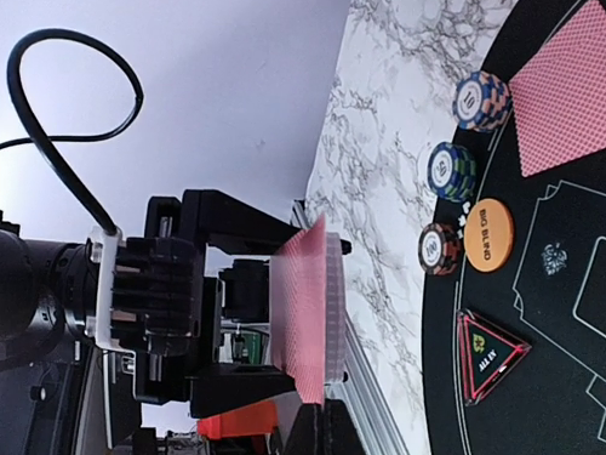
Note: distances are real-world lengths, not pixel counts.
The estimated distance from the spot at (491,368) to the spot at (40,72) is 728 millimetres.
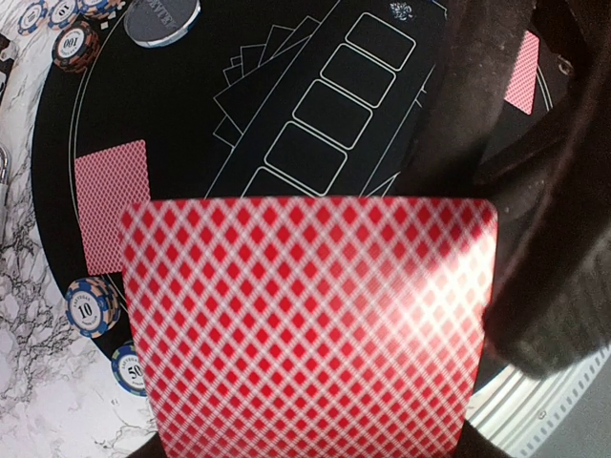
The estimated distance from the spot at (268,19) to the spot at (210,327) is 226 millimetres.
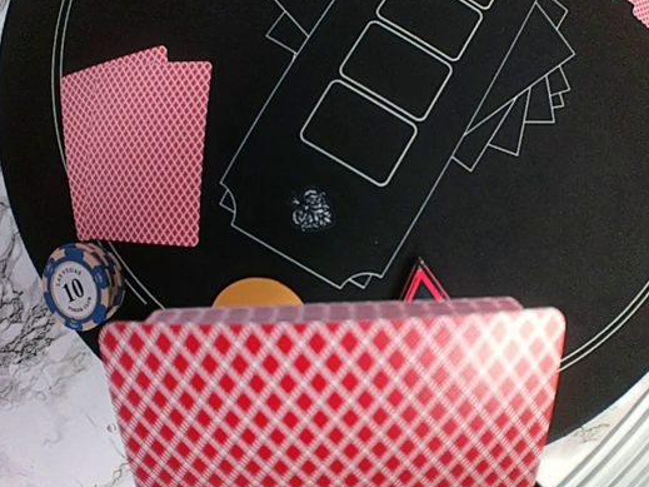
The estimated distance from the spot at (229,302) to the spot at (632,428) is 267 millimetres.
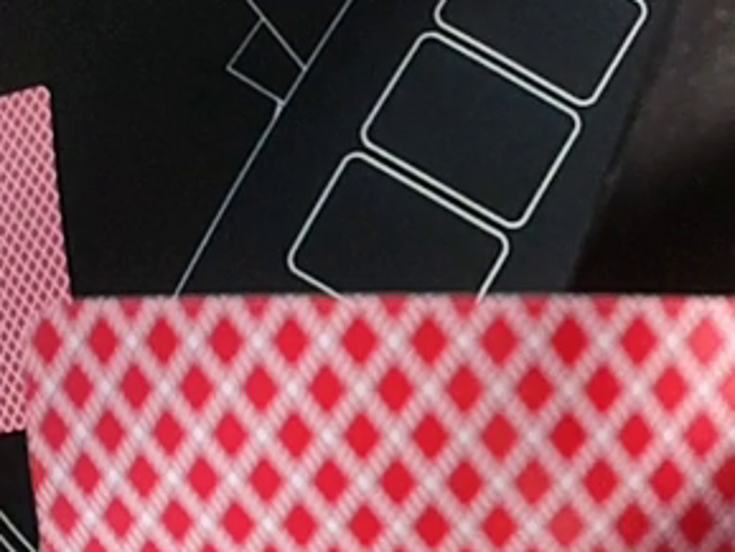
The estimated distance from the spot at (578,131) to the spot at (11,339) is 156 millimetres.
